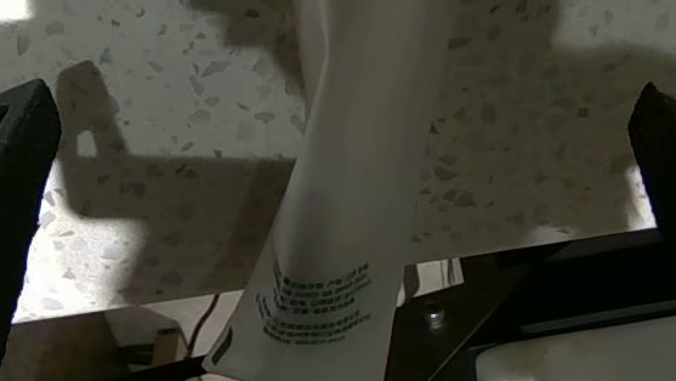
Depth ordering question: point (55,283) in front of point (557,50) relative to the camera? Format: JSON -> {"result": false}
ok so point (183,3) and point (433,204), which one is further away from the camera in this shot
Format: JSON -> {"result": "point (433,204)"}
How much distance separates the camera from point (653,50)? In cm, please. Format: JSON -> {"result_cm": 15}
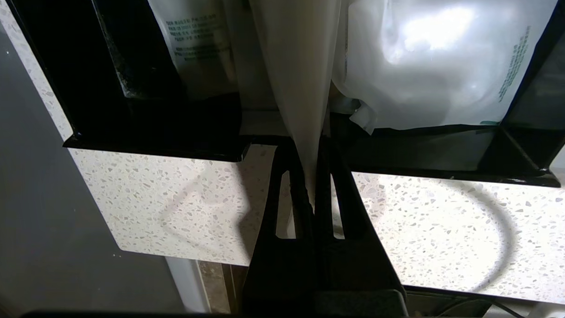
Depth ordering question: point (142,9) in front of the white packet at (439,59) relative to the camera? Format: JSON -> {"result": false}
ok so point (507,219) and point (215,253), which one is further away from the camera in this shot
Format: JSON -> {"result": "point (215,253)"}
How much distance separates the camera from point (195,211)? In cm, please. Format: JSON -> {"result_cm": 24}
